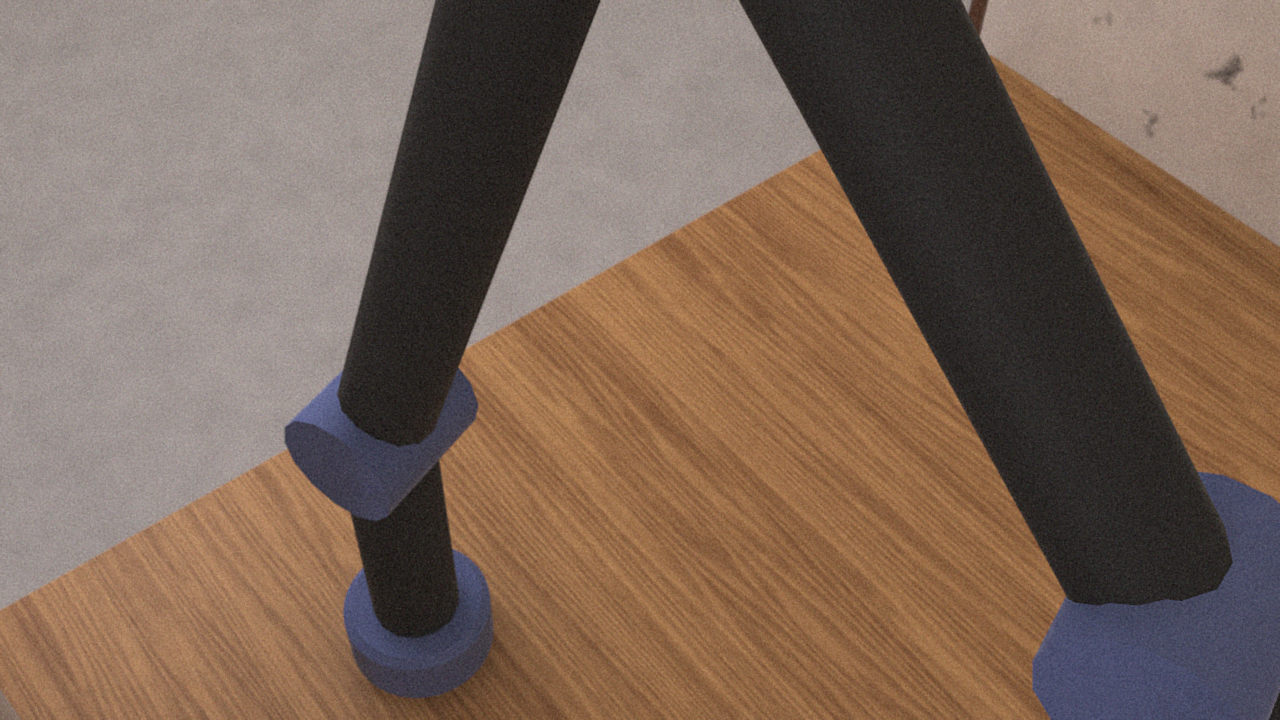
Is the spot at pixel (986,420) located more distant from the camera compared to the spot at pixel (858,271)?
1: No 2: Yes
1
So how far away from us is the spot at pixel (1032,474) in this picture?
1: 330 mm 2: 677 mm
1
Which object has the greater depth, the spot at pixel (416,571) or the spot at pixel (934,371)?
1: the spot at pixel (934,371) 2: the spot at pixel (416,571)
1
